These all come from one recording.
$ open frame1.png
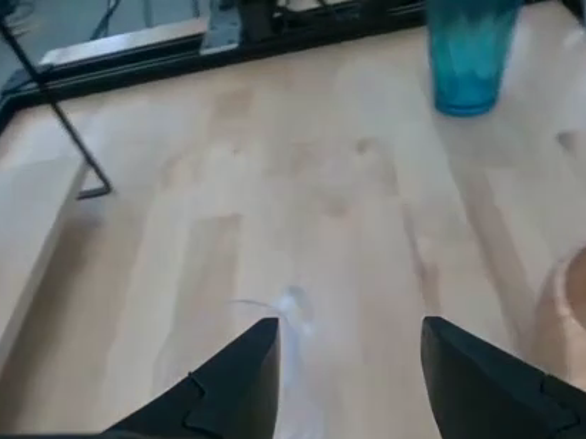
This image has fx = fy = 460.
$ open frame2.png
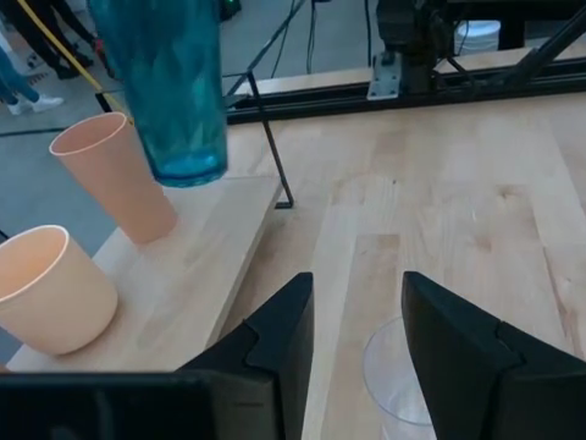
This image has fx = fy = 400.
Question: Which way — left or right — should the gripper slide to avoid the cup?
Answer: right

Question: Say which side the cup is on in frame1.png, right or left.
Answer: right

